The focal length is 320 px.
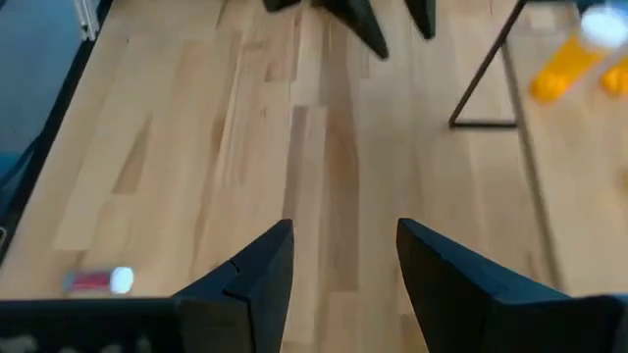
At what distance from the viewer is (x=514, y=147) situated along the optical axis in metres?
0.384

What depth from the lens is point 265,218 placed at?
36.4 cm

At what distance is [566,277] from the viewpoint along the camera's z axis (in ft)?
0.634

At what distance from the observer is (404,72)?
1.424ft

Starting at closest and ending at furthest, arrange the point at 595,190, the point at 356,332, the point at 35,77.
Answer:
the point at 595,190, the point at 356,332, the point at 35,77

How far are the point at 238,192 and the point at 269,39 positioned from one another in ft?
0.783

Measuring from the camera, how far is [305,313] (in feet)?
1.065

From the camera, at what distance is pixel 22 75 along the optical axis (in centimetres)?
46.1

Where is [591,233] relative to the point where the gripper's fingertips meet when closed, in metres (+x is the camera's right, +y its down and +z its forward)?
(0.163, 0.018, 0.093)

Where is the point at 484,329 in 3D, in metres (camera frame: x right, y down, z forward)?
(0.031, 0.029, 0.060)

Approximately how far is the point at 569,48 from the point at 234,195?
331mm

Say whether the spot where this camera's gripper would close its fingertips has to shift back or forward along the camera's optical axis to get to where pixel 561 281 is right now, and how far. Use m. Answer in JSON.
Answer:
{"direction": "forward", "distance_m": 0.084}

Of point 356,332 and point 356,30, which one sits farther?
point 356,332

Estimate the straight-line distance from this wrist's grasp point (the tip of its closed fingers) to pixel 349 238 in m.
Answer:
0.248

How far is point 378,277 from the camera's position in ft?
1.099

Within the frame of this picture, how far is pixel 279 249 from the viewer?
80 mm

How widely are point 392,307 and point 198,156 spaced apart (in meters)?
0.286

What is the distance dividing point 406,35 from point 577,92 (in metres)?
0.269

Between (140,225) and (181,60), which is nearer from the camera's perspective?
(140,225)

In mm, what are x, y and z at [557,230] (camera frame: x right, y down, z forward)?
(154, 35, 204)

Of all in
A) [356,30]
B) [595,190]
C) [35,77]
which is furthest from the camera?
[35,77]

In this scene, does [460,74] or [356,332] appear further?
[460,74]

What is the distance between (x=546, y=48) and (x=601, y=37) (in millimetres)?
80

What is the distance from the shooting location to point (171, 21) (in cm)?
49.0

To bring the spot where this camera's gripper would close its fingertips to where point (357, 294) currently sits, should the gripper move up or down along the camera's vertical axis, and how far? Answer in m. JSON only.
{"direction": "down", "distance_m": 0.103}

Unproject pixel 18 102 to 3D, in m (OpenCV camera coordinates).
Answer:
(-0.424, -0.105, 0.442)

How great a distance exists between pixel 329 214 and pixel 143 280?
21.5 centimetres
